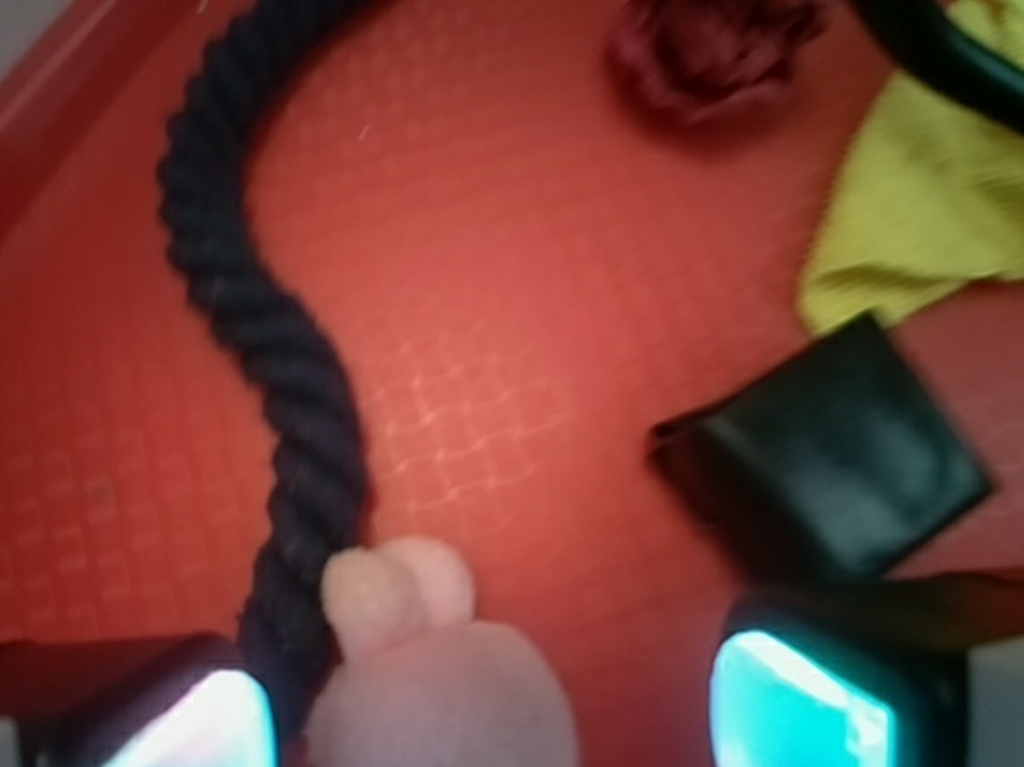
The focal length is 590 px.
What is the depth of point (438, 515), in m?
0.11
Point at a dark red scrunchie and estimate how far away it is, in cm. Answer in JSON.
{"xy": [712, 54], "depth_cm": 11.3}
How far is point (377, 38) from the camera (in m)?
0.13
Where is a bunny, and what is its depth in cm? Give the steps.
Position in the image: (443, 735)
Edges: (320, 697), (565, 697)
Size in pixels = 565 - 320 = 245 px
Real size ~ 3.8 cm
Depth = focal length * real size / size in pixels = 590 * 3.8 / 245 = 9.2 cm
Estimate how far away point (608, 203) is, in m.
0.13
